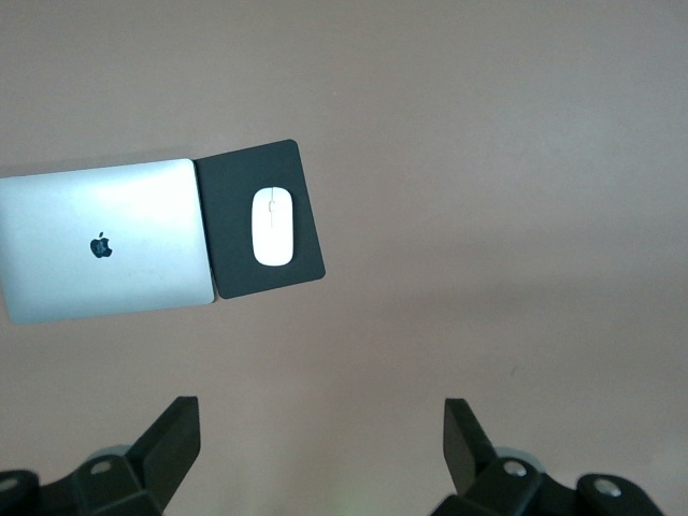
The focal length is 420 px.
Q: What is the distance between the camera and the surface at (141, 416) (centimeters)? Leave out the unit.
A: 64.5
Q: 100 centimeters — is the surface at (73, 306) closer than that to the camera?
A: yes
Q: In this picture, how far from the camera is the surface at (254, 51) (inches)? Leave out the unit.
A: 22.7
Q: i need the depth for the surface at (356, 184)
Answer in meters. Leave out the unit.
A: 0.610
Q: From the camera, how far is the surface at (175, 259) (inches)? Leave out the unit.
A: 23.7
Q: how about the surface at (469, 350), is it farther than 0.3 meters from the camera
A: yes
